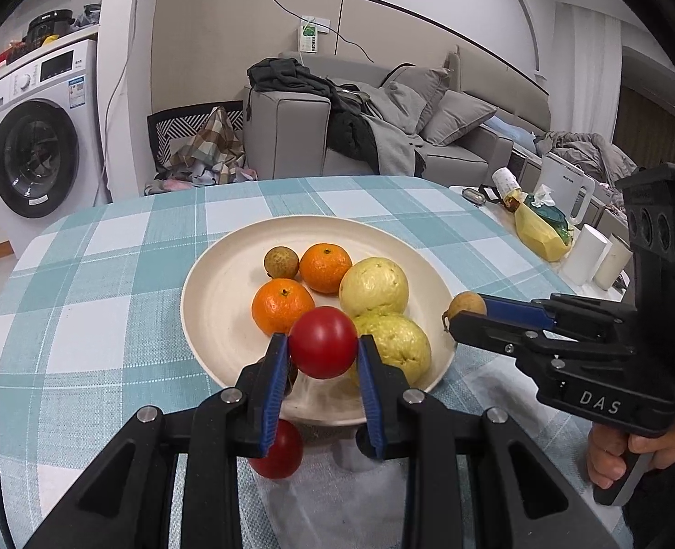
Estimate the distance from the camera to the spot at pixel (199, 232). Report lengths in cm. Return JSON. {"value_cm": 26.8}
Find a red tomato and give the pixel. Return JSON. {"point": [323, 342]}
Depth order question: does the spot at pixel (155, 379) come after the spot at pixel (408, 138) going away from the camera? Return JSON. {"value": false}
